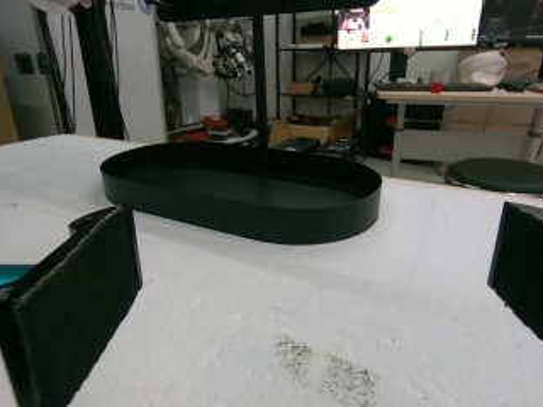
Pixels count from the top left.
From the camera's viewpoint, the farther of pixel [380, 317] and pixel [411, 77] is pixel [411, 77].
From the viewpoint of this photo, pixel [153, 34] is 2.45 meters away.
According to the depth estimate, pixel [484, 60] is 1.51 meters from the camera.
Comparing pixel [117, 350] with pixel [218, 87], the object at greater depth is pixel [218, 87].
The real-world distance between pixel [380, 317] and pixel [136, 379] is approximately 0.13 meters.
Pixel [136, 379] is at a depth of 0.17 meters.
